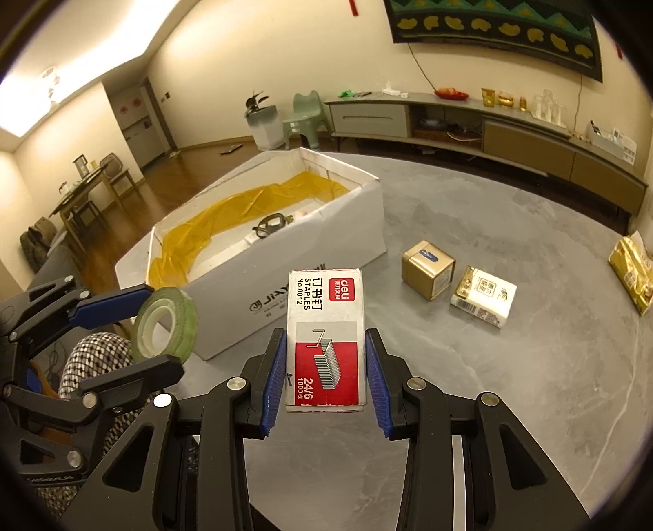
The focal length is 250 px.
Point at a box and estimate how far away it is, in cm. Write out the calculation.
Location: (325, 353)
Endpoints: (287, 341), (364, 340)
Apparent size = sqrt((364 - 287)**2 + (341 - 340)**2) = 77 px
Physical size ~ 3.6 cm
Distance from the camera = focal length * physical size / apparent size = 250 * 3.6 / 77 = 11.7 cm
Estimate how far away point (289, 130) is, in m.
1.907
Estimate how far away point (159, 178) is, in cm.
320.0
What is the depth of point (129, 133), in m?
3.584
